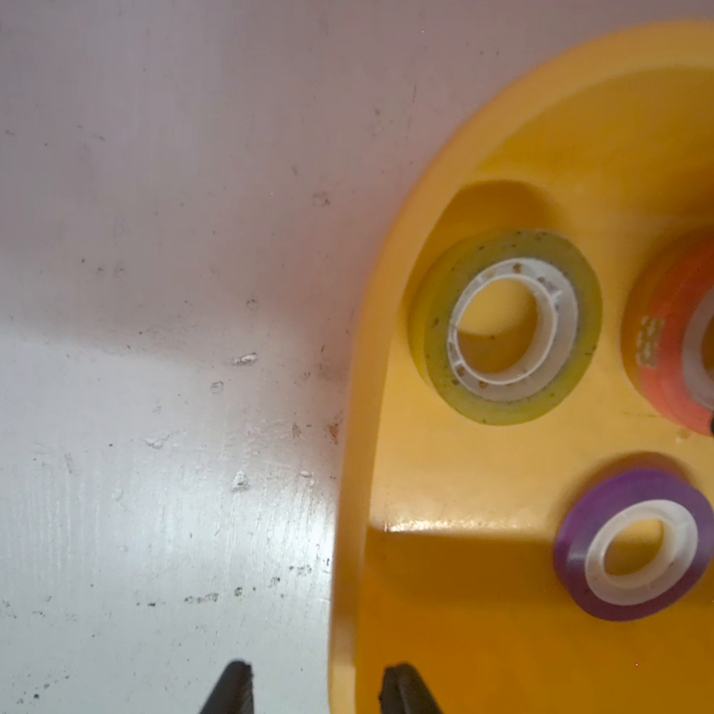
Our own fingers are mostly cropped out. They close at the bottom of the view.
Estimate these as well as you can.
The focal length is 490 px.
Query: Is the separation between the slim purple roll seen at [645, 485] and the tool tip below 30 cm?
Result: Yes
